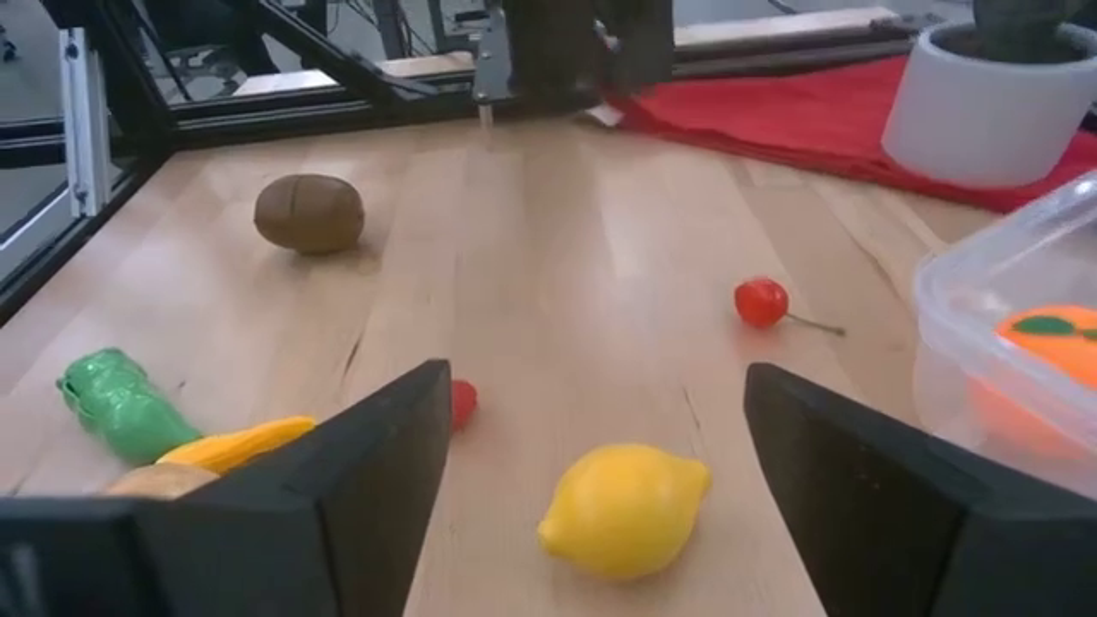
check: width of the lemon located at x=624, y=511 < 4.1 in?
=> yes
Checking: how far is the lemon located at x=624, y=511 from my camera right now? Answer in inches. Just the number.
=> 7.0
